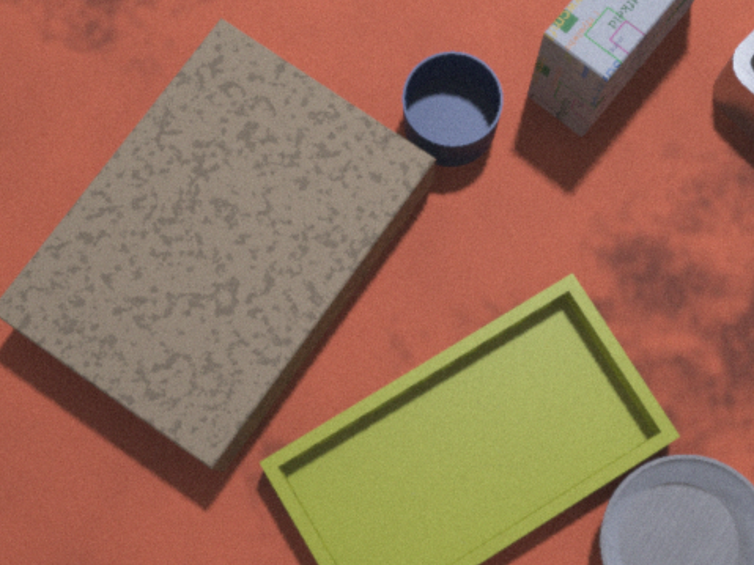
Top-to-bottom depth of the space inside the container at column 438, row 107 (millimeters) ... 22 mm
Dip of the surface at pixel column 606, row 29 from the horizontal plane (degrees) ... 0 degrees
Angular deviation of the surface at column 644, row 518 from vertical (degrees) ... 90 degrees
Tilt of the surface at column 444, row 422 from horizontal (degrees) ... 0 degrees
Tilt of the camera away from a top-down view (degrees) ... 14 degrees
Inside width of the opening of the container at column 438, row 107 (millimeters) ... 42 mm
